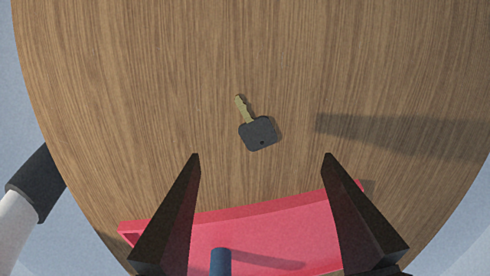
Operator: Which way should the end effector shift to line up with the spot at pixel (161, 83), left or right?
[1] right
[2] left
Robot: 2
Operator: gripper pushed 15cm where it points... still short of the key?
[1] Yes
[2] No
Robot: 2
Operator: Report the distance the tray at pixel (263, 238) lies ahead of the fingertips along the gripper's heading.
[1] 3cm
[2] 6cm
Robot: 2
